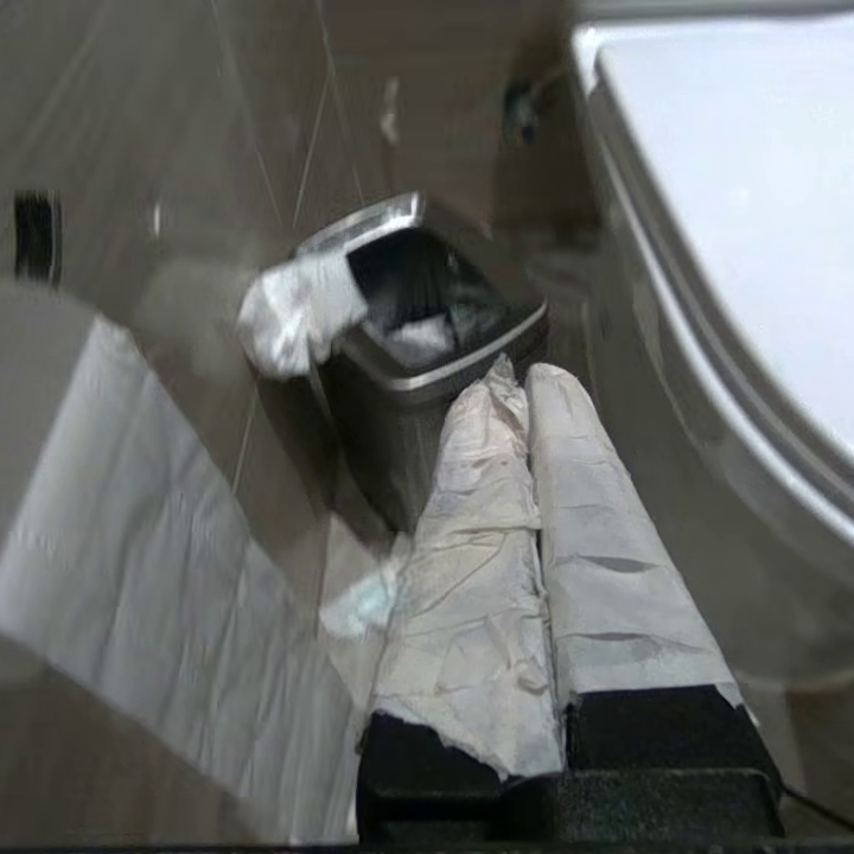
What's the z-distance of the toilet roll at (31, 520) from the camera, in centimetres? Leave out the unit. 20.1
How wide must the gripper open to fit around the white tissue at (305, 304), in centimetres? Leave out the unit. 10.4
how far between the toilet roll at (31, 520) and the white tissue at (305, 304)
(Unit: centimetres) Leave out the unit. 48.4
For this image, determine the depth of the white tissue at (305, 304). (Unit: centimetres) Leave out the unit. 66.5
